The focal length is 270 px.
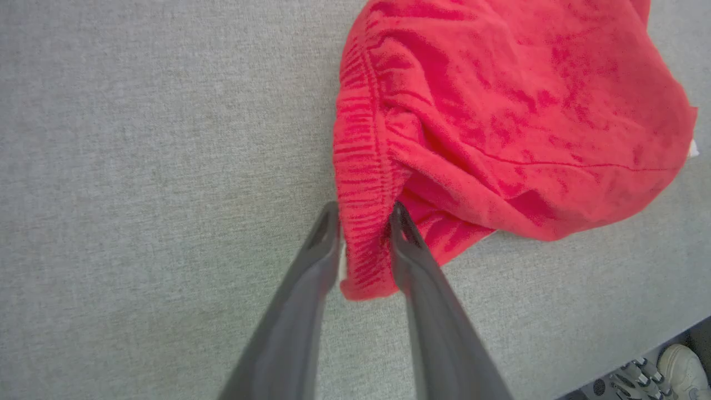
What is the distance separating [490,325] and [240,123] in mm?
192

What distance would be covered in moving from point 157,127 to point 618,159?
0.255 m

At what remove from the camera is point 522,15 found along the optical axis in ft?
0.545

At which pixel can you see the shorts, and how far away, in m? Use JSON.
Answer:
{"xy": [500, 121], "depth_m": 0.143}

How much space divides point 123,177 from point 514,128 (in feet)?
0.676

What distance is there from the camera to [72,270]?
0.405ft

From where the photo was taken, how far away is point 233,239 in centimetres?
13.9

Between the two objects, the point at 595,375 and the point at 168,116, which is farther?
the point at 595,375

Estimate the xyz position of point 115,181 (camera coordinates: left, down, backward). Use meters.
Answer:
(0.120, -0.003, -0.132)

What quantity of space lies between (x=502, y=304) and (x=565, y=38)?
173mm

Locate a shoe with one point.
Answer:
[680,361]

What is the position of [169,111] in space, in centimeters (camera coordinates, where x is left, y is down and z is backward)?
(9.8, -4.0, -14.1)

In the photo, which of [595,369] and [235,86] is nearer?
[235,86]

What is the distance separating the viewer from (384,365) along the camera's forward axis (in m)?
0.151

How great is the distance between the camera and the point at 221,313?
0.441 feet

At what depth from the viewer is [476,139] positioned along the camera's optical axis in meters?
0.136

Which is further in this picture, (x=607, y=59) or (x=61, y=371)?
(x=607, y=59)

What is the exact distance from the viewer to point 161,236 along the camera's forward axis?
133mm

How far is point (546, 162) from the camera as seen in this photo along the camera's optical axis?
147 millimetres
